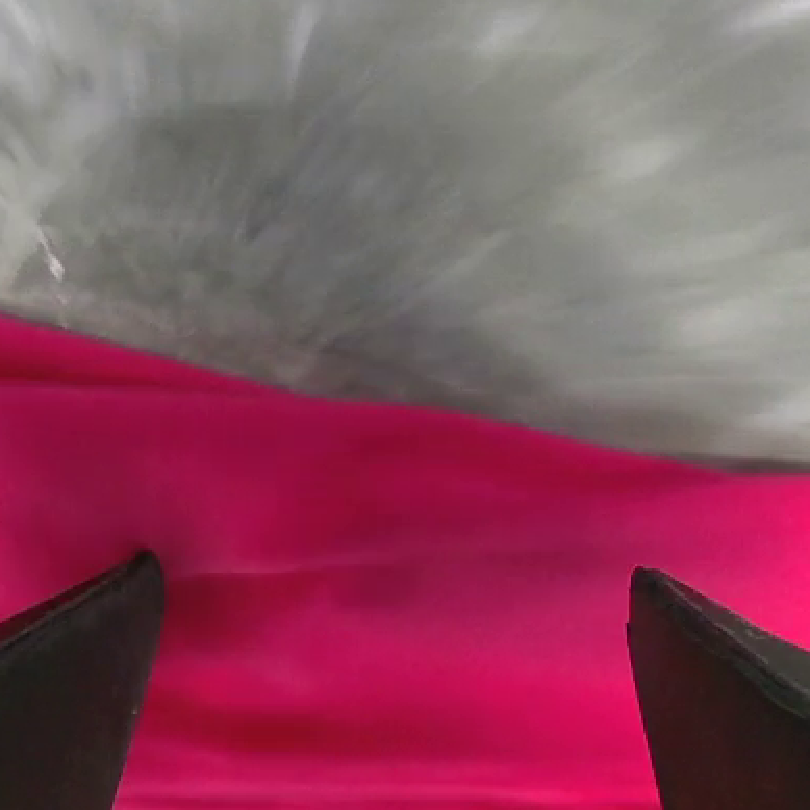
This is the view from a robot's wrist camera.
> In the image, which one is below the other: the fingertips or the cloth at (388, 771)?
the cloth at (388, 771)
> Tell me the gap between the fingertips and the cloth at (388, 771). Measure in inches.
2.3
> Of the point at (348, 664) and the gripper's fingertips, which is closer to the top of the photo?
the gripper's fingertips
